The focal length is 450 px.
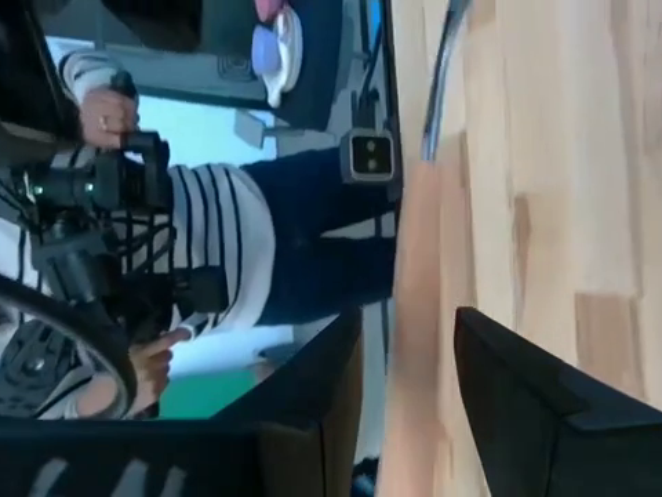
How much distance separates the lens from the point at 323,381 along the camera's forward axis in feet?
0.227

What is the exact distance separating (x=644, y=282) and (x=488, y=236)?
0.379 feet

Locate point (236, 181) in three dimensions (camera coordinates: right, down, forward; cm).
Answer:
(-16.9, -12.1, 83.5)

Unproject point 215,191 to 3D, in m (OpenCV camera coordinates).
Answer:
(-0.198, -0.099, 0.802)

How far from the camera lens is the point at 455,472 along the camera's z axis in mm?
375

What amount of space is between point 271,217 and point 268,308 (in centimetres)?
17.1

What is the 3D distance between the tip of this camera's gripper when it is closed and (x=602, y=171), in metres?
0.200

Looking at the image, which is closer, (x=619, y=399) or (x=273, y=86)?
(x=619, y=399)

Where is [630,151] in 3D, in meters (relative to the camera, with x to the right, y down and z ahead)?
(0.161, -0.052, 0.226)

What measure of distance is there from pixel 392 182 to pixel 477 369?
352mm

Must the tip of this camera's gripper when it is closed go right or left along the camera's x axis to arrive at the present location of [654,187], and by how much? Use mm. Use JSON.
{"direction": "right", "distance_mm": 147}

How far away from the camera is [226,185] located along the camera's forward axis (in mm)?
819

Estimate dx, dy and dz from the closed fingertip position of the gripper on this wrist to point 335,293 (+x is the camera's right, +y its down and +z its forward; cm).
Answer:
(-0.8, 7.1, 79.2)

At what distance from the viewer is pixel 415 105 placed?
403mm

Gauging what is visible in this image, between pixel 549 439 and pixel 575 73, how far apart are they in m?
0.260

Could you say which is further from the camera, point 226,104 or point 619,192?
point 226,104

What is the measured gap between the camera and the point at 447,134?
36.4cm

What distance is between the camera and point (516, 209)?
0.989 ft

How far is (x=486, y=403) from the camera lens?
3.25 inches

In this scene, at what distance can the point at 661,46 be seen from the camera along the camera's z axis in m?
0.209

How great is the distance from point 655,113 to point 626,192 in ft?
0.137

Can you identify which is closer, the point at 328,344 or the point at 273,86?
the point at 328,344

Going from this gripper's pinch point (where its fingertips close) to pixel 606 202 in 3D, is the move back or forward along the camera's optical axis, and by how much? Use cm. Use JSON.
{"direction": "forward", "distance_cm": 13.4}

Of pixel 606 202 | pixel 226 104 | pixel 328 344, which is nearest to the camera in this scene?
pixel 328 344

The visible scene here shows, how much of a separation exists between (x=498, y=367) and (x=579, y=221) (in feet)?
0.726

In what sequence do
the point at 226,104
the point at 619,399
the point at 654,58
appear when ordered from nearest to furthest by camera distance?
the point at 619,399, the point at 654,58, the point at 226,104

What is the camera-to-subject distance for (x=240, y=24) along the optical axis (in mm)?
1792
